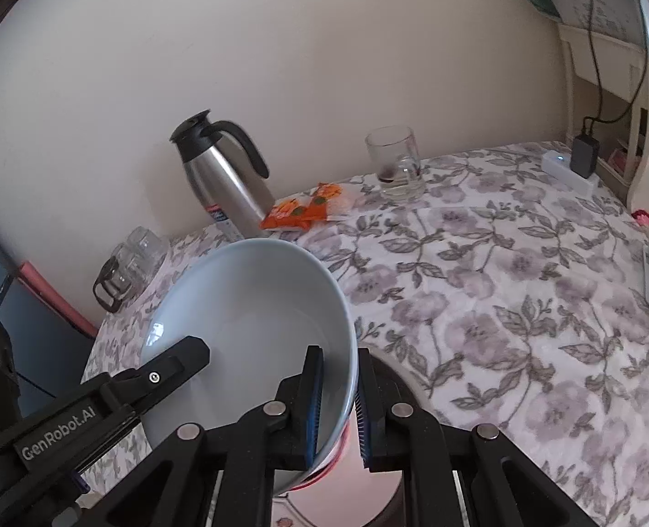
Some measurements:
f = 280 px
Is the spot at (340, 362) nearer to the point the photo was taken from than the spot at (129, 365)? Write 1 for yes and 0 for no.
1
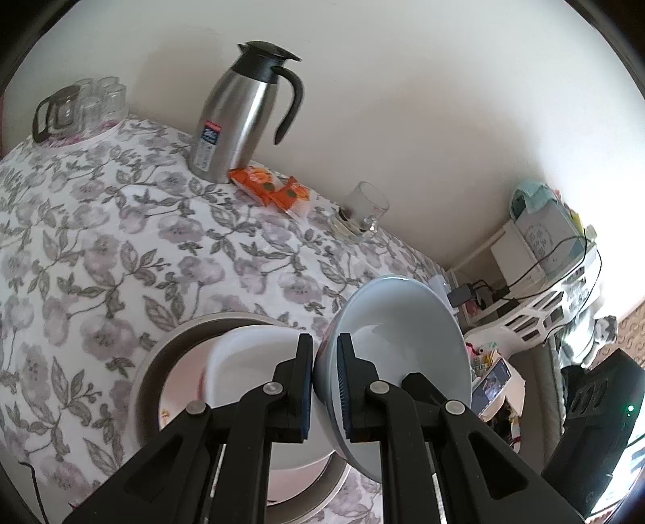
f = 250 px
Is the spot at (482, 248) nearer to the point the photo was taken from than the spot at (380, 417)? Write 1 for yes and 0 for no.
0
